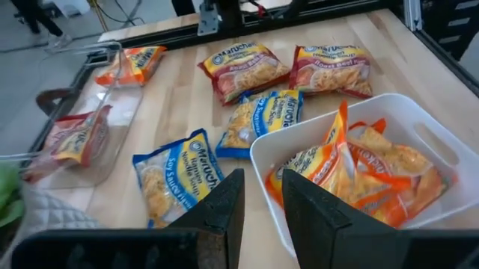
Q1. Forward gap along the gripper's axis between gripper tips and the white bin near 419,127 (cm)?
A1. roughly 15.7 cm

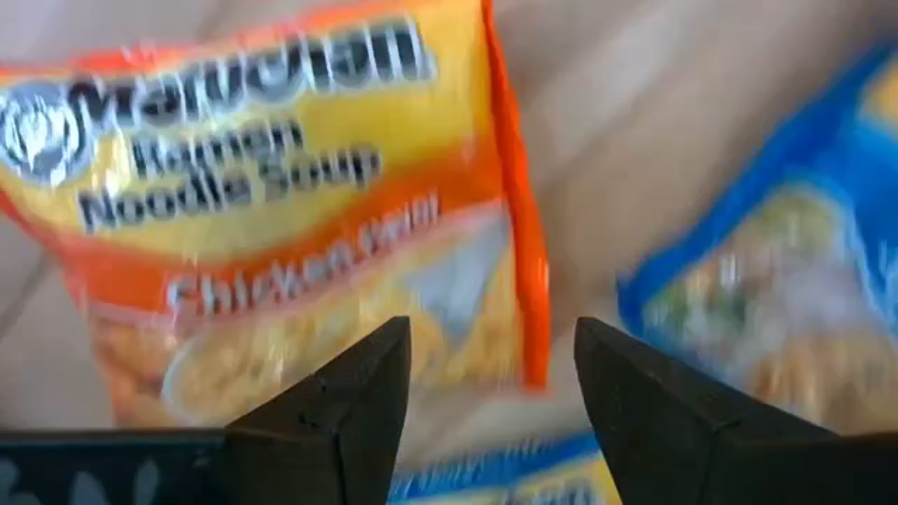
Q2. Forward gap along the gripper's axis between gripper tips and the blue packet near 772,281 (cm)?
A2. roughly 2.0 cm

